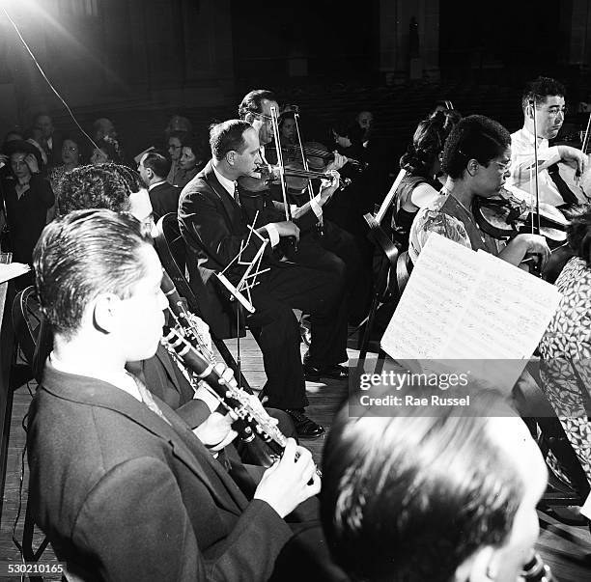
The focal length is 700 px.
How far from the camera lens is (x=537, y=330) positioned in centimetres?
175

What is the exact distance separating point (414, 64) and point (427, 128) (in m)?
12.2

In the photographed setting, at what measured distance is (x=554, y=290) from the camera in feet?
5.61

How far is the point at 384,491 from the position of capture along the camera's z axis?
2.58ft

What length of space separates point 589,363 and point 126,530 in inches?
53.2

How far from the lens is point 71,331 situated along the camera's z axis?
1.32m

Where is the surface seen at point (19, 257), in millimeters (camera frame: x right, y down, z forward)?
(-1908, -234, 4848)

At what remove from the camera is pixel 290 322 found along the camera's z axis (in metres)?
3.45

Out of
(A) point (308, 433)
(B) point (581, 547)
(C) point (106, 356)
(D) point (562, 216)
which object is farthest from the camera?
(D) point (562, 216)

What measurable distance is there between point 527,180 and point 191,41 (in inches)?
503

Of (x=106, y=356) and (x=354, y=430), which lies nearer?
(x=354, y=430)

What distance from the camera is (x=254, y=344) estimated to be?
452cm

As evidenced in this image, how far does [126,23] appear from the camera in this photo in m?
14.8

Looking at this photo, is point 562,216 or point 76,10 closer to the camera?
point 562,216

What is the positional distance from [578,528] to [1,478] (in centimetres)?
213

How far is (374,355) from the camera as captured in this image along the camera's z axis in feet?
13.7

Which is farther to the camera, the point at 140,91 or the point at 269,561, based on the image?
the point at 140,91

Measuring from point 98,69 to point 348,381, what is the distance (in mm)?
12463

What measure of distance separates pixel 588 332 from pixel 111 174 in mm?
1524

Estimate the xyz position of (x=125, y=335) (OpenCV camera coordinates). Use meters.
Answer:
(-0.33, 0.09, 1.34)

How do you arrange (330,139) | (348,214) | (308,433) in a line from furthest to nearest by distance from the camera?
(330,139) → (348,214) → (308,433)

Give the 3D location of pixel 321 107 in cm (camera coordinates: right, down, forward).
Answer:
(42, -299, 1143)

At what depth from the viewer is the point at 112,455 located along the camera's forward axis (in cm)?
120
